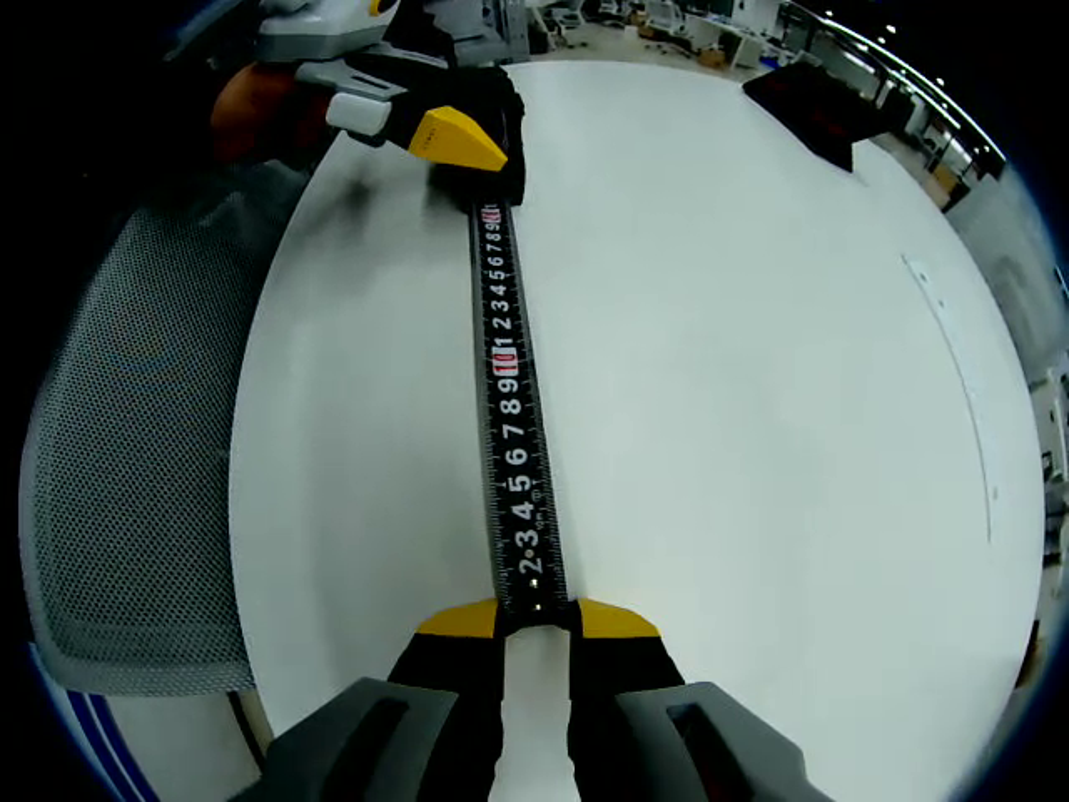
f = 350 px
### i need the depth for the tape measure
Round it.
4 in

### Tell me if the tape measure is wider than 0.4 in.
yes

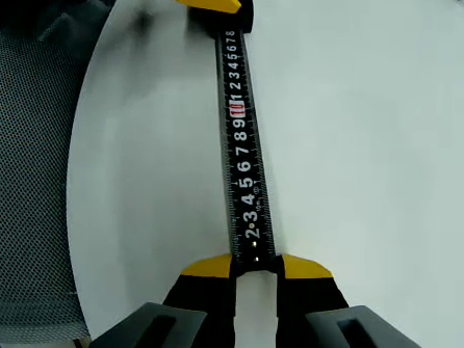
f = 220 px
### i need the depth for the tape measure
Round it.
4 in

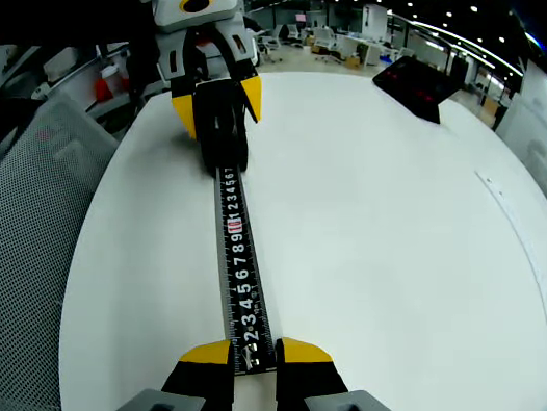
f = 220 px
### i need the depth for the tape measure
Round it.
5 in

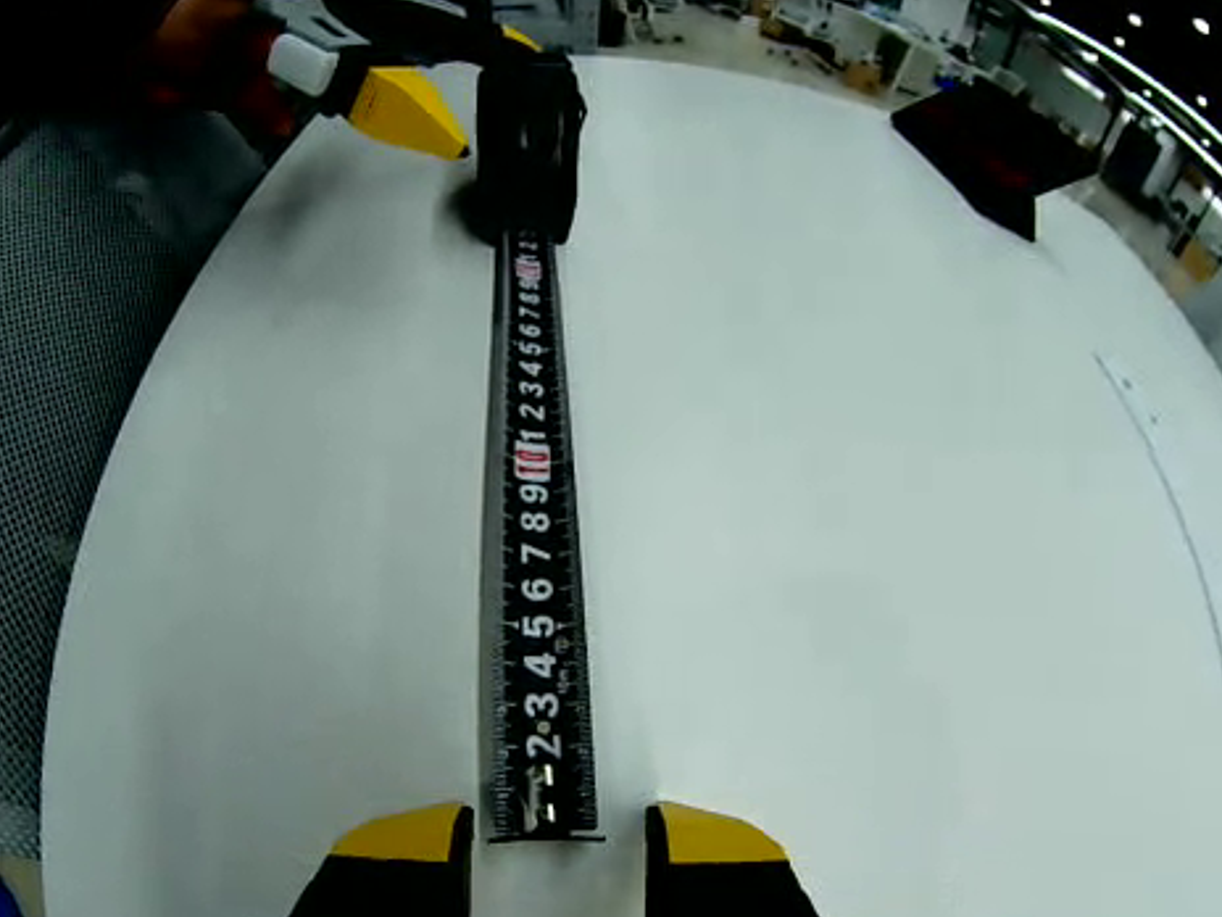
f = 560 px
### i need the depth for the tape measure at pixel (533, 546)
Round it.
6 in

